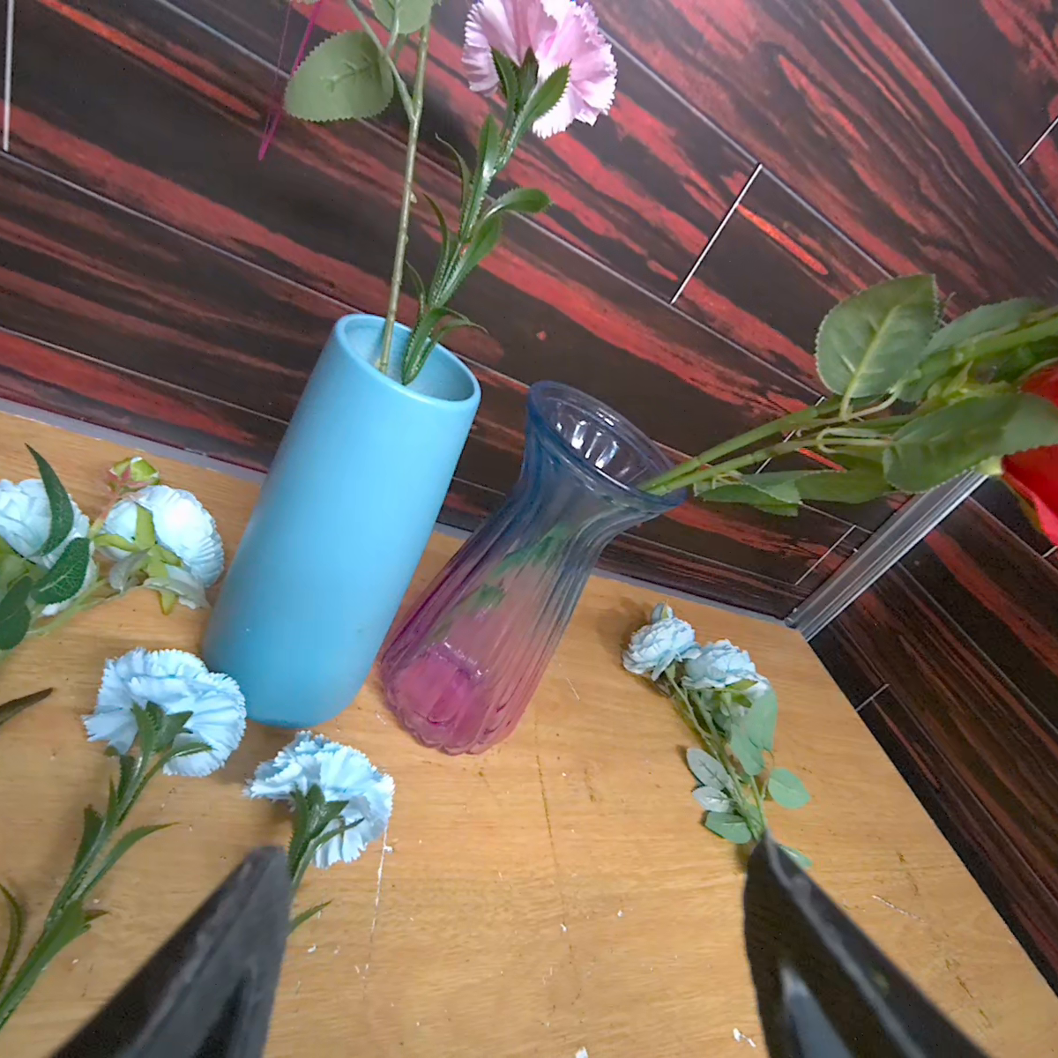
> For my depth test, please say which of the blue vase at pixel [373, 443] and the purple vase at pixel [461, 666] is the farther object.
The purple vase
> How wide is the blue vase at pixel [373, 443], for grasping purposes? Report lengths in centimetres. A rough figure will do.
Around 8 centimetres
